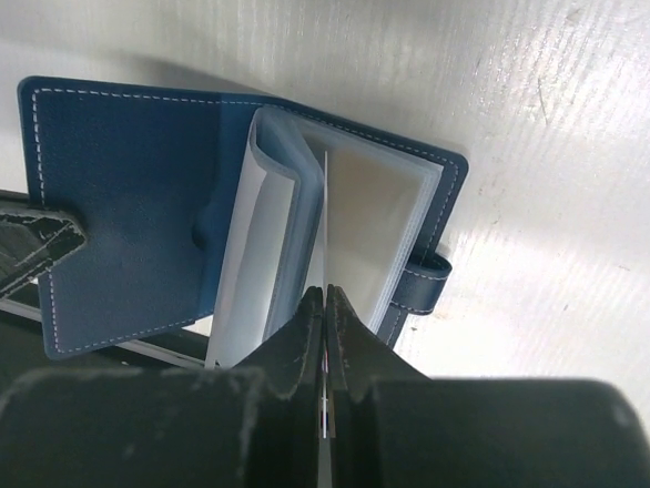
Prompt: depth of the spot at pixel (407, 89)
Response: 15.9 cm

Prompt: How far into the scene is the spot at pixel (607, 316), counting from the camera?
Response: 17.9 cm

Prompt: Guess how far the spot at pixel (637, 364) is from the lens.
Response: 18.6 cm

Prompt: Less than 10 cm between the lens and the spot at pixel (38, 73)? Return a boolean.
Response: false

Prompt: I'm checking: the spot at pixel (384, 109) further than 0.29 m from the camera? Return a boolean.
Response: false

